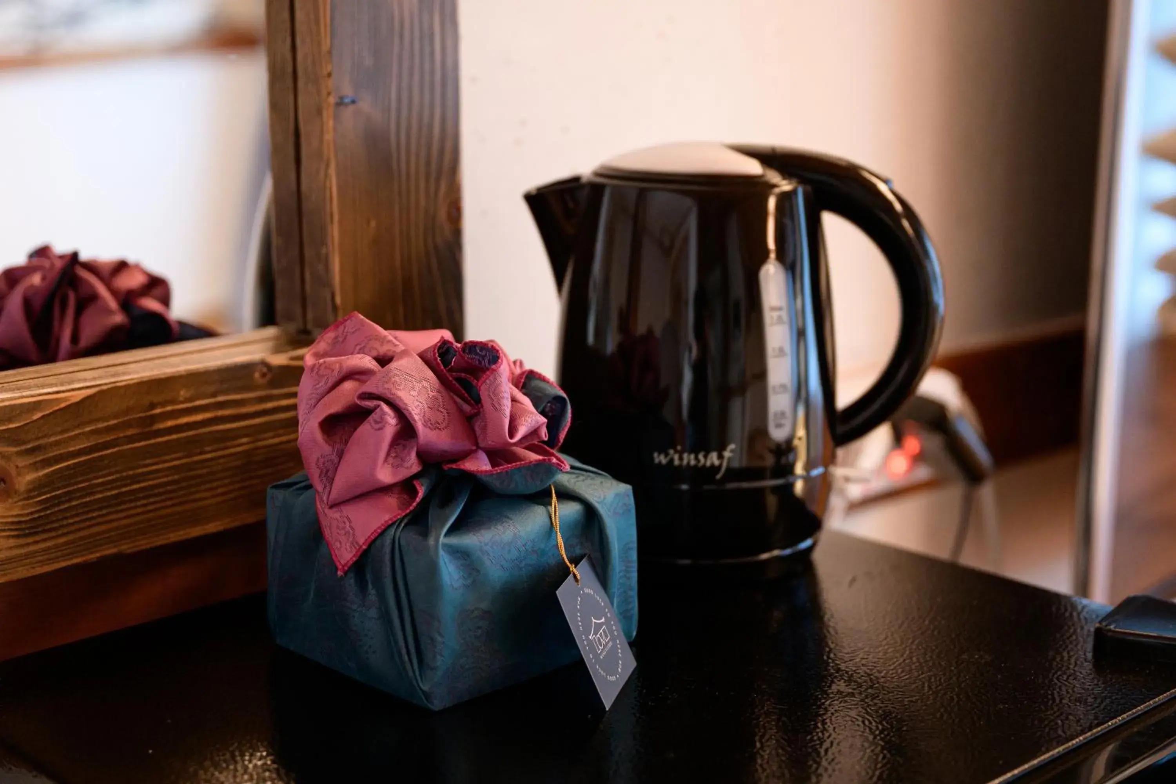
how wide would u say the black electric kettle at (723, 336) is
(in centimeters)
23.0 cm.
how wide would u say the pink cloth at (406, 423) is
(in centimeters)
11.7 cm.
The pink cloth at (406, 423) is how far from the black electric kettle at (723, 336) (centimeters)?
20.9 cm.
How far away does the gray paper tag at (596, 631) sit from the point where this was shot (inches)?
35.3 in.
